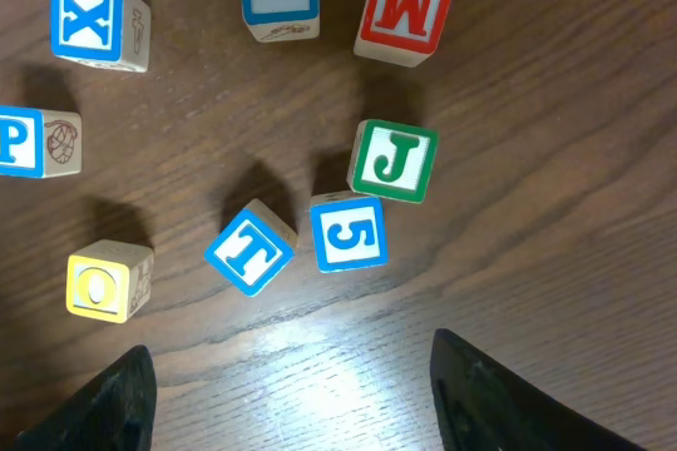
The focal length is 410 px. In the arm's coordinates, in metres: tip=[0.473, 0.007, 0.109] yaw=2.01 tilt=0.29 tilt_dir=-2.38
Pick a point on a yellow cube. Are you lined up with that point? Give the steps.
Yellow cube: at (110, 267)
Spot straight below the gripper: (303, 257)
Gap right in the picture ≈ -0.086 m
Gap up in the picture ≈ 0.000 m
Picture right, in the arm's axes = (cos(yaw), sin(yaw)) = (cos(2.01), sin(2.01)) = (-0.425, 0.905)
Picture up, in the arm's axes = (-sin(yaw), cos(yaw)) = (-0.905, -0.425)
Move = gap right × picture right + gap up × picture up = -0.086 × (-0.425, 0.905) + 0.000 × (-0.905, -0.425) = (0.037, -0.078) m
New position = tip + move = (0.473, 0.007) + (0.037, -0.078) = (0.510, -0.071) m
Distance to move = √(0.037² + (-0.078)²) = 0.086 m
Lined up (within 0.02 m)? 0.086 ≥ 0.02, so no
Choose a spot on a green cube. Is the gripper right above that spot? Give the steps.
Green cube: at (394, 145)
Spot straight below the gripper: (303, 257)
Gap right in the picture ≈ 0.038 m
Gap up in the picture ≈ 0.055 m
Picture right, in the arm's axes = (cos(yaw), sin(yaw)) = (cos(2.01), sin(2.01)) = (-0.425, 0.905)
Picture up, in the arm's axes = (-sin(yaw), cos(yaw)) = (-0.905, -0.425)
Move = gap right × picture right + gap up × picture up = 0.038 × (-0.425, 0.905) + 0.055 × (-0.905, -0.425) = (-0.066, 0.011) m
New position = tip + move = (0.473, 0.007) + (-0.066, 0.011) = (0.407, 0.018) m
Distance to move = √((-0.066)² + 0.011²) = 0.067 m
Lined up (within 0.02 m)? 0.067 ≥ 0.02, so no
